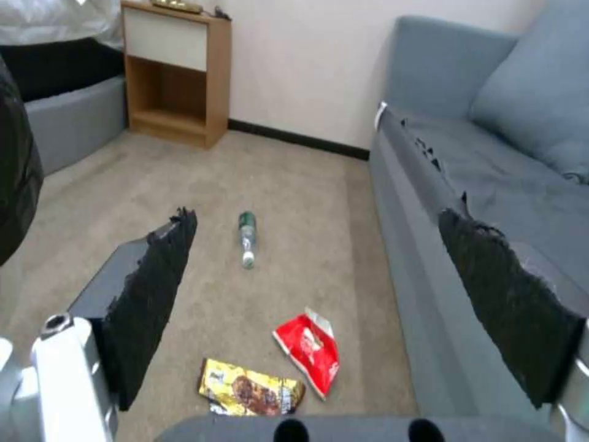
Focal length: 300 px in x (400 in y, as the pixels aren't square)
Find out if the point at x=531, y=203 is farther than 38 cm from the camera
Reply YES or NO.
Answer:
YES
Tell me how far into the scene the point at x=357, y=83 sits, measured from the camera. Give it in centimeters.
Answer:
158.5 cm.
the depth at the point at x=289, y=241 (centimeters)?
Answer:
About 99.3 cm from the camera.
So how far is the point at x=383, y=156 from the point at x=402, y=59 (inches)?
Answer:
I'd say 19.9 in.
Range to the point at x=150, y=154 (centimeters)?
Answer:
130.9 cm, roughly.
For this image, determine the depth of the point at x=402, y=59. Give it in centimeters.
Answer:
Its depth is about 140.6 cm.
